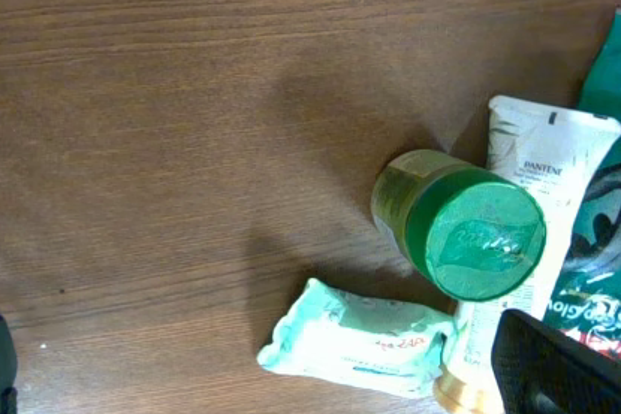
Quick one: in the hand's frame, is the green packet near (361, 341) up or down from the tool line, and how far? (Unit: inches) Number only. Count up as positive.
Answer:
-6.2
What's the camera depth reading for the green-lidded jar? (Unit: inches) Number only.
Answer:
9.4
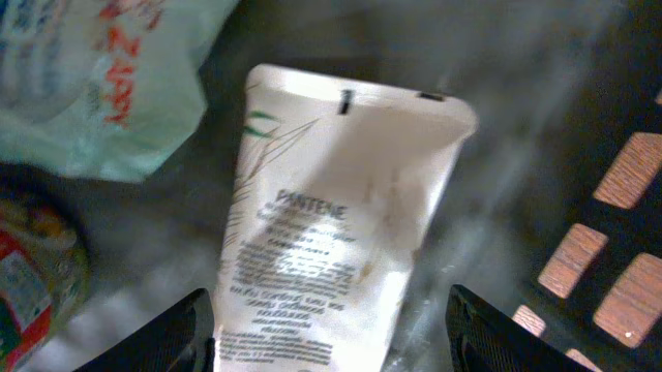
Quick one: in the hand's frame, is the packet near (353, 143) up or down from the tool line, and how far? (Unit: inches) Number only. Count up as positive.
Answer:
1.4
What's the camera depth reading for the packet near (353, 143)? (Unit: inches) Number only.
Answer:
4.4
